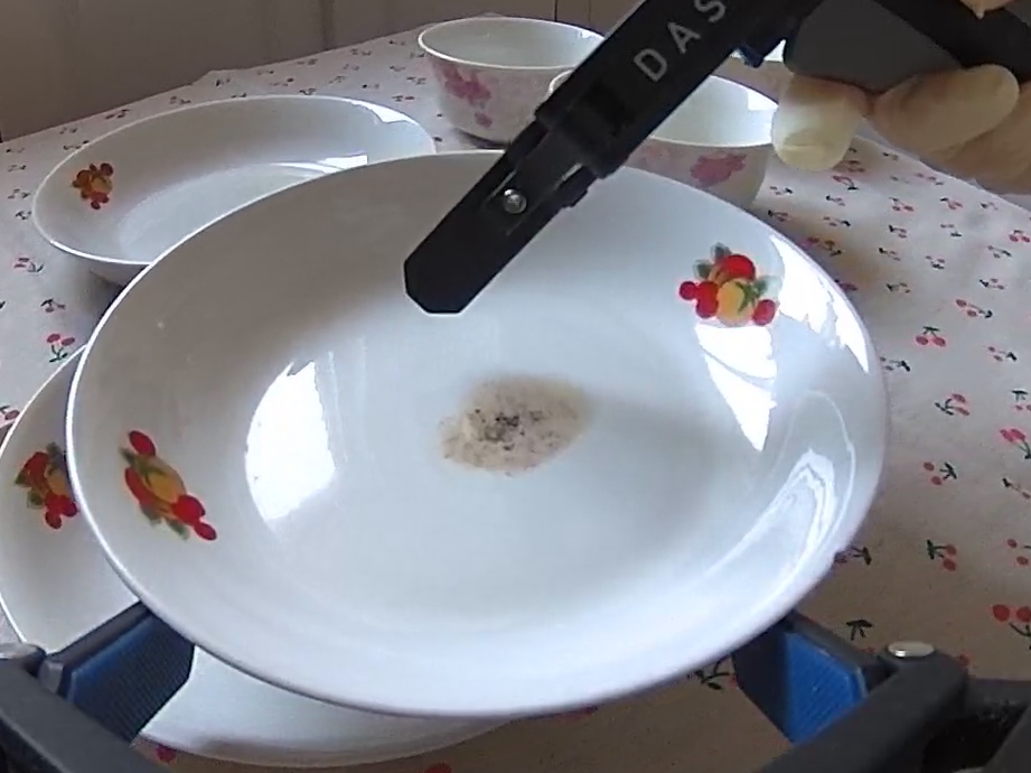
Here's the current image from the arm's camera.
Input: Which direction, right or left, gets the brown stain over to the cherry-print cloth near (987, 310)?
(1) right
(2) left
Output: (1)
Input: Tell me whether the brown stain has to head closer to the camera or farther from the camera to reach the cherry-print cloth near (987, 310).
(1) closer
(2) farther
Output: (2)
Input: If the cherry-print cloth near (987, 310) were slid to the brown stain, which way would it move in the image, down or up?
(1) down
(2) up
Output: (1)
Input: Would the gripper, opening to 3 in, be too small for the brown stain?
(1) No
(2) Yes
Output: (1)
